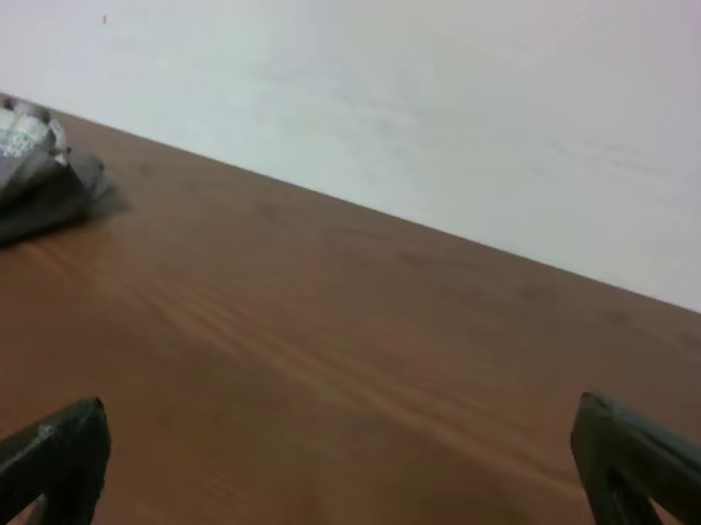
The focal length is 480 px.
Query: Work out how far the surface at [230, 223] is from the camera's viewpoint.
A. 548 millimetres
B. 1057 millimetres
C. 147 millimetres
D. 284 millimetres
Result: A
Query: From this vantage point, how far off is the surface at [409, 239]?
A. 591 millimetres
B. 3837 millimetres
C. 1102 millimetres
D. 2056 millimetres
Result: A
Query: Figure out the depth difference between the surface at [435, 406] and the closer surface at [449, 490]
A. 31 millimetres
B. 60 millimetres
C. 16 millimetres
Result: B
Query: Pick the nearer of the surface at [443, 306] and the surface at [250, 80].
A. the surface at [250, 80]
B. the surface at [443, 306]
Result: B
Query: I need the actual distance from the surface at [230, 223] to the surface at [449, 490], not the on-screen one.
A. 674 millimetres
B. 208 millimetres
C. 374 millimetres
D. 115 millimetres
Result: C
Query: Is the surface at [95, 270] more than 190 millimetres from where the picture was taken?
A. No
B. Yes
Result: B
